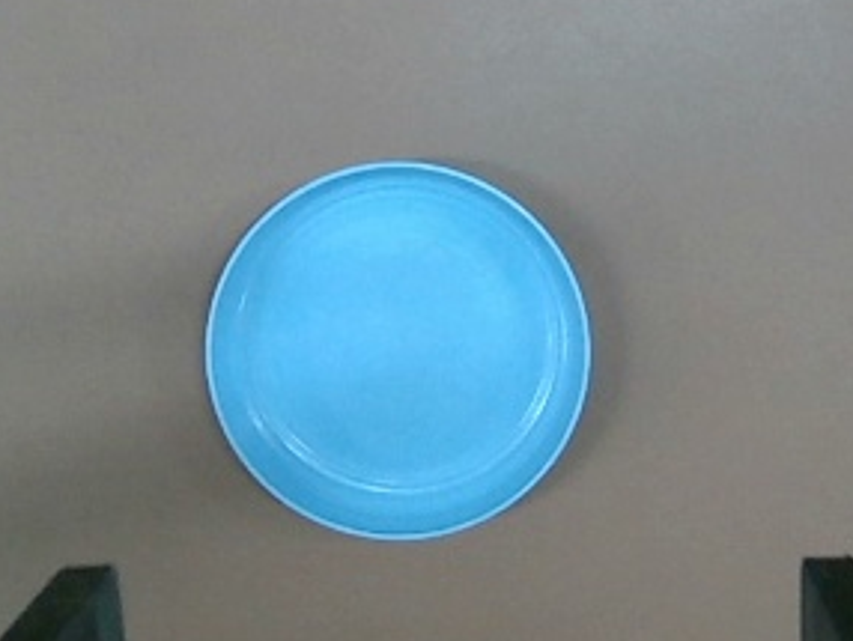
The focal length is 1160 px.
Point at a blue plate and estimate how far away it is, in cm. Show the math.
Position in the image: (398, 317)
Edge pixels: (207, 351), (589, 351)
Size in the image = 589 − 207 = 382 px
True size ≈ 19.9 cm
Distance = focal length × true size ÷ size in the image = 1160 × 19.9 ÷ 382 = 60.4 cm
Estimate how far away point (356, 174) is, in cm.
60.2
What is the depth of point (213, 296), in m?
0.612
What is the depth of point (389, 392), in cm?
61.3
